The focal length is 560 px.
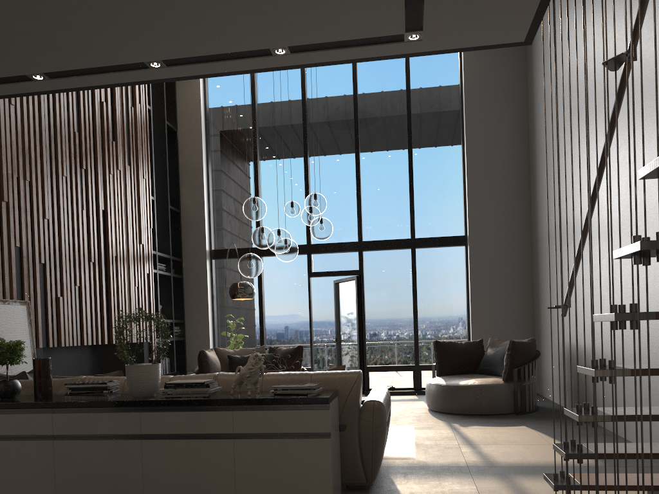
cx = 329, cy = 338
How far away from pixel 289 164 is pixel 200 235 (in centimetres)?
192

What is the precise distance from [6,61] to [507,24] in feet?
9.01

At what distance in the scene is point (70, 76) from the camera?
11.1 feet

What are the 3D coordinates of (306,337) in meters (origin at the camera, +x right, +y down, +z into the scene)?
(-0.40, -0.02, 9.49)

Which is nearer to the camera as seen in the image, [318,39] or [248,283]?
[318,39]

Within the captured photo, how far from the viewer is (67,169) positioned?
239 inches

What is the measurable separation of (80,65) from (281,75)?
6891 mm

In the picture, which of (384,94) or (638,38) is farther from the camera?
(384,94)

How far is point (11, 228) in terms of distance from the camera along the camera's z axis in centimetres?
515

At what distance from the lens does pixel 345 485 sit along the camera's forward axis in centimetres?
389

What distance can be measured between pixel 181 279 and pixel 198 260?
43 cm

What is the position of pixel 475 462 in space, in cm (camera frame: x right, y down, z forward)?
(116, 98, 444)

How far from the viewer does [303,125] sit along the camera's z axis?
367 inches

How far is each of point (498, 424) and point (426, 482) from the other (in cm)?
244

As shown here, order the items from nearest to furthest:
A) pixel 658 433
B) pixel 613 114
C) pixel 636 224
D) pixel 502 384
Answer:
pixel 636 224 → pixel 613 114 → pixel 658 433 → pixel 502 384

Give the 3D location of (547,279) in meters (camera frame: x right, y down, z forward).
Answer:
(3.02, -0.82, 7.79)

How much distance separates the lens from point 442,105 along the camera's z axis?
9097 mm

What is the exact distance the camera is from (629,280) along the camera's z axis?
4.92 meters

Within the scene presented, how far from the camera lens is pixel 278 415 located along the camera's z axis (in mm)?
3263

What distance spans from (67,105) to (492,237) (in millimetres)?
6078

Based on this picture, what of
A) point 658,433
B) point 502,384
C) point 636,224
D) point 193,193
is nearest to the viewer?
point 636,224

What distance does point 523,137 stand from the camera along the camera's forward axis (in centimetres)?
867
